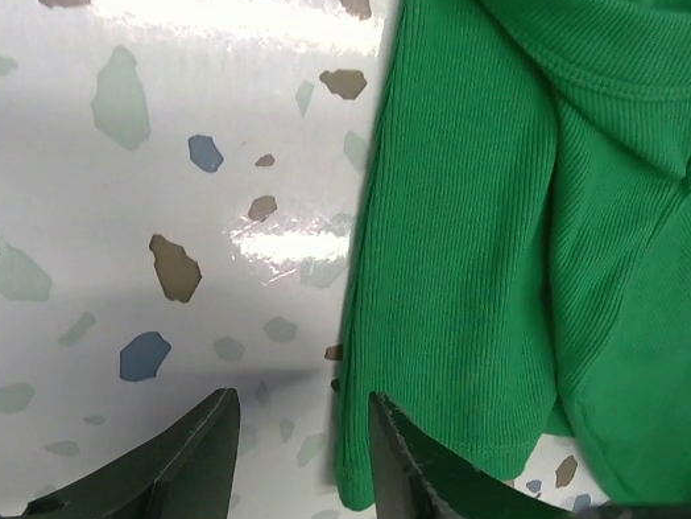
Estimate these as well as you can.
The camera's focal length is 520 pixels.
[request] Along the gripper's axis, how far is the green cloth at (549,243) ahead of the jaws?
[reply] The fingertips would draw even with the green cloth at (549,243) after a forward move of 5.7 cm.
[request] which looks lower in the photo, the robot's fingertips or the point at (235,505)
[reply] The point at (235,505) is lower in the photo.
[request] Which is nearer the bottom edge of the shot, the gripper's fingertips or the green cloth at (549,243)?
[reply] The gripper's fingertips are closer to the bottom edge than the green cloth at (549,243).
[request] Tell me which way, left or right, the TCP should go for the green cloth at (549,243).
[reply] From the hand's current position, the green cloth at (549,243) is to the right.
